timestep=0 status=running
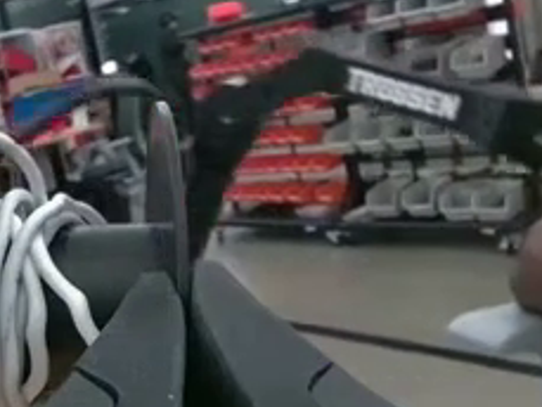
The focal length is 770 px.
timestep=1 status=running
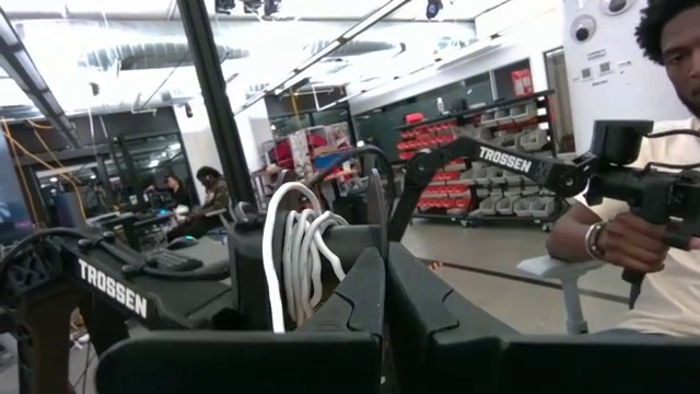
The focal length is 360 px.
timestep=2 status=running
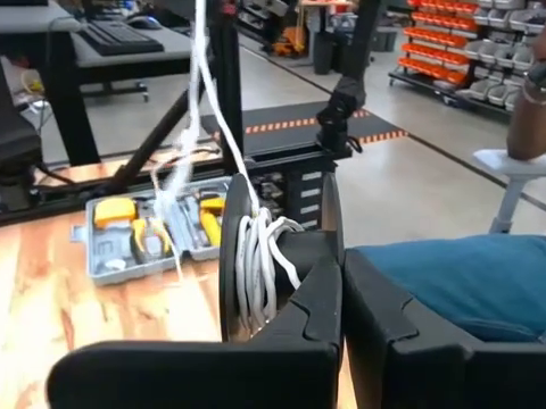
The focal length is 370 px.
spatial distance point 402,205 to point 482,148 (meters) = 1.14
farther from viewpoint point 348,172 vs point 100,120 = point 100,120
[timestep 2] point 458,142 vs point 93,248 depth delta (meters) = 2.18
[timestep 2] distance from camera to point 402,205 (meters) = 2.03
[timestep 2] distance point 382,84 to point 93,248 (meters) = 4.09
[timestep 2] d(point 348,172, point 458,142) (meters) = 1.05
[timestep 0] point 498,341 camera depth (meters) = 1.04
